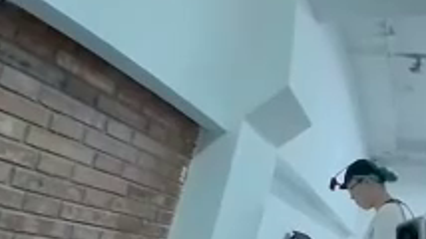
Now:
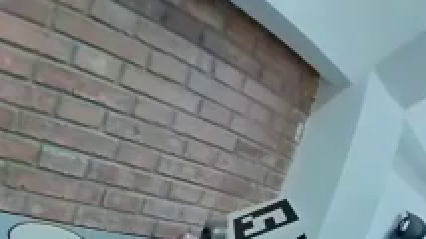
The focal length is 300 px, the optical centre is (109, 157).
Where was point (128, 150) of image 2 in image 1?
[33, 200]
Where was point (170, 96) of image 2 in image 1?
[69, 152]
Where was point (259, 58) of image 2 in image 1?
[146, 115]
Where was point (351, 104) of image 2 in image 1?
[226, 148]
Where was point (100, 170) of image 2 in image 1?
[8, 219]
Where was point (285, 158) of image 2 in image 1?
[173, 196]
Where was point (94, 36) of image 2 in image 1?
[2, 102]
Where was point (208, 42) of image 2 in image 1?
[101, 105]
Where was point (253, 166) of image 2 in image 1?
[144, 206]
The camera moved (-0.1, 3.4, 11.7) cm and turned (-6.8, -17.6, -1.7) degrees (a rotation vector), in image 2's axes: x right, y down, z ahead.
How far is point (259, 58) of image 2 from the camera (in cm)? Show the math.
Match in image 1: (146, 115)
Lens distortion: too large to triangulate
Estimated depth ≈ 80.9 cm
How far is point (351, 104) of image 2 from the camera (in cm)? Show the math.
Match in image 1: (226, 148)
Lens distortion: too large to triangulate
Estimated depth ≈ 81.1 cm
